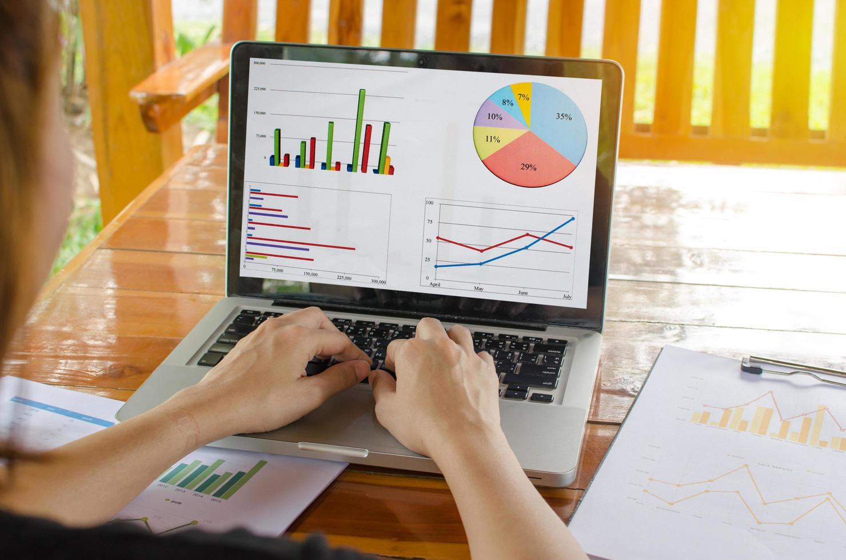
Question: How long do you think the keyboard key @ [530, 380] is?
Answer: approx. 42 mm

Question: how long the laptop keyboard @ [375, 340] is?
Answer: approx. 268 mm

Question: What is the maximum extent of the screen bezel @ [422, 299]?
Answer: approx. 317 mm

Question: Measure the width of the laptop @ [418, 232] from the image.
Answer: approx. 313 mm

